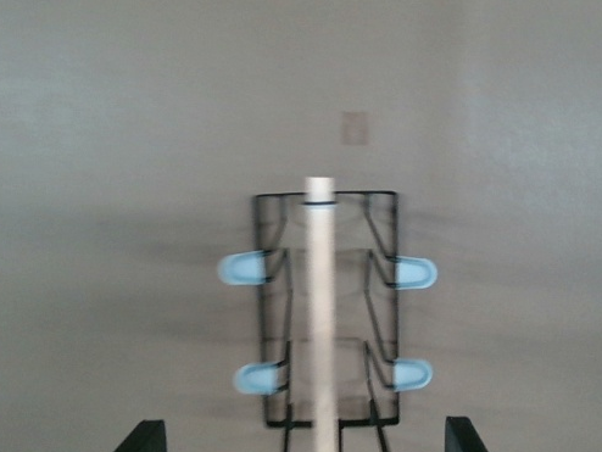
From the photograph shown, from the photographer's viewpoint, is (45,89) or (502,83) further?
(45,89)

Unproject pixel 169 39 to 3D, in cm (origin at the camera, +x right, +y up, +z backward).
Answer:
(-11.4, 16.3, -43.2)

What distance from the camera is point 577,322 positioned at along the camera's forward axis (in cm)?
42.9

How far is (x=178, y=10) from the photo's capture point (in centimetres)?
42.8

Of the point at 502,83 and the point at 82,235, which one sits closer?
the point at 502,83

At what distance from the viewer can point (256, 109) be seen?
0.432 metres

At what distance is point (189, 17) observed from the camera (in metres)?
0.428

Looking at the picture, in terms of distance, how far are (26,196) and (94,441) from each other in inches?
9.81

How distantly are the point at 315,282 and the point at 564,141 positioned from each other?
0.948 feet

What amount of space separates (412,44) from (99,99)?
0.283 meters

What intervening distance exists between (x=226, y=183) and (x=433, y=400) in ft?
0.947

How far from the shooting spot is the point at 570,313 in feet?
1.405

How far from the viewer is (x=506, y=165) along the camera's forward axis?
0.419 meters

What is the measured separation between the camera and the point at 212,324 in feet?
1.499

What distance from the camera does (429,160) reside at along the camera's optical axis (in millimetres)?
424

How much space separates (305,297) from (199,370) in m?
0.128

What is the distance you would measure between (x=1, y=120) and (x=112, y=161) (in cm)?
10.5

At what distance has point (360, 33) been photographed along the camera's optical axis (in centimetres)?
41.8

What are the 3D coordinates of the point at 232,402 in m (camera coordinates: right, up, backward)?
(-0.068, -0.175, -0.464)

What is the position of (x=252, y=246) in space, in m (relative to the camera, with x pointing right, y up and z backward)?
(-0.044, -0.020, -0.446)

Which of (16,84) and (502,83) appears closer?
(502,83)
